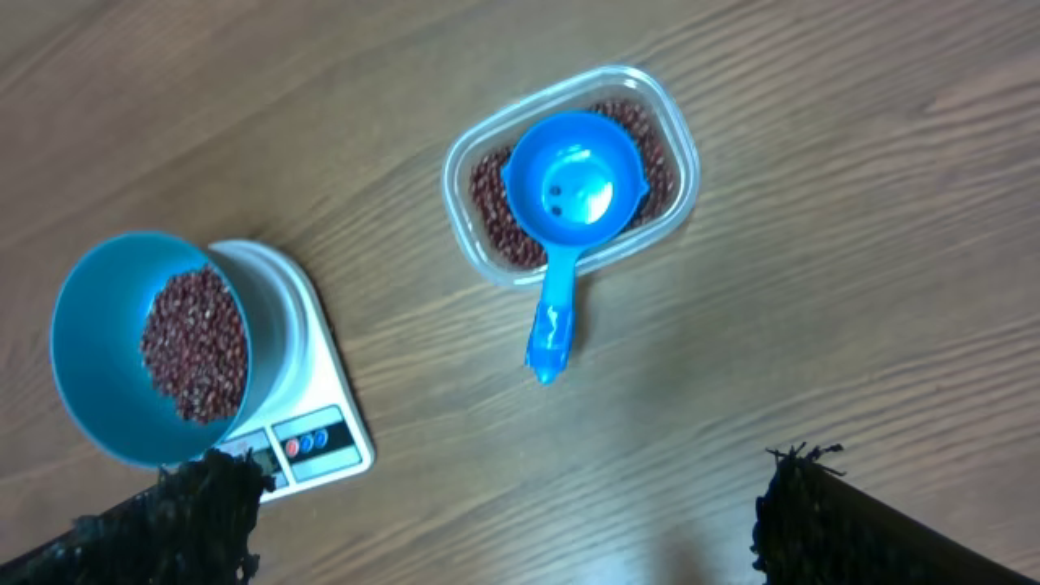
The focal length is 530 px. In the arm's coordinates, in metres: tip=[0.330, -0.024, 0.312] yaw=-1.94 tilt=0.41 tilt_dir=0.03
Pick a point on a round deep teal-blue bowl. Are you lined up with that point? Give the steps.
Round deep teal-blue bowl: at (124, 415)
Spot straight below the gripper: (586, 315)
Gap right in the image ≈ -0.349 m
Gap up in the image ≈ -0.078 m
Image right, in the arm's axes = (cos(yaw), sin(yaw)) = (cos(-1.94), sin(-1.94)) = (-0.361, -0.933)
Image up, in the arm's axes = (-sin(yaw), cos(yaw)) = (0.933, -0.361)
Move = gap right × image right + gap up × image up = -0.349 × (-0.361, -0.933) + (-0.078) × (0.933, -0.361) = (0.053, 0.354) m
New position = tip + move = (0.330, -0.024) + (0.053, 0.354) = (0.383, 0.330) m
Distance to move = √(0.053² + 0.354²) = 0.358 m
Lined up (within 0.02 m)? 0.358 ≥ 0.02, so no
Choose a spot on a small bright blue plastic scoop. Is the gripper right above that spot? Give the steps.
Small bright blue plastic scoop: at (572, 173)
Spot straight below the gripper: (586, 315)
Gap right in the image ≈ -0.009 m
Gap up in the image ≈ 0.105 m
Image right, in the arm's axes = (cos(yaw), sin(yaw)) = (cos(-1.94), sin(-1.94)) = (-0.361, -0.933)
Image up, in the arm's axes = (-sin(yaw), cos(yaw)) = (0.933, -0.361)
Move = gap right × image right + gap up × image up = -0.009 × (-0.361, -0.933) + 0.105 × (0.933, -0.361) = (0.101, -0.030) m
New position = tip + move = (0.330, -0.024) + (0.101, -0.030) = (0.431, -0.054) m
Distance to move = √(0.101² + (-0.030)²) = 0.105 m
Lined up (within 0.02 m)? 0.105 ≥ 0.02, so no
